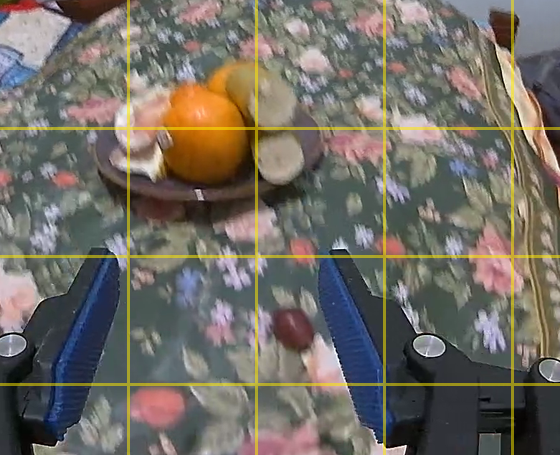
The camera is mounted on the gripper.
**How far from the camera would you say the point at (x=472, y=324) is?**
The distance between the lens and the point at (x=472, y=324) is 276 millimetres.

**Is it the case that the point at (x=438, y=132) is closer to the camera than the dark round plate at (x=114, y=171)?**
no

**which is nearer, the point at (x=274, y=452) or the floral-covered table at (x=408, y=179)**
The nearer to the camera, of the point at (x=274, y=452) and the floral-covered table at (x=408, y=179), is the point at (x=274, y=452).

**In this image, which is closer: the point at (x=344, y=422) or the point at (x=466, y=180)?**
Depth-wise, of the point at (x=344, y=422) and the point at (x=466, y=180), the nearer is the point at (x=344, y=422).

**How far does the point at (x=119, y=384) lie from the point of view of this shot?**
Relative to the camera, the point at (x=119, y=384) sits at a depth of 226 millimetres.

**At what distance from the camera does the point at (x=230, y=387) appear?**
In camera coordinates, the point at (x=230, y=387) has a depth of 232 millimetres.

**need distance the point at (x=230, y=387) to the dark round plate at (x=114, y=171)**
The Euclidean distance from the point at (x=230, y=387) to the dark round plate at (x=114, y=171) measures 186 millimetres.

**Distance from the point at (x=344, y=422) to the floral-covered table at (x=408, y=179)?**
The Euclidean distance from the floral-covered table at (x=408, y=179) to the point at (x=344, y=422) measures 203 millimetres.

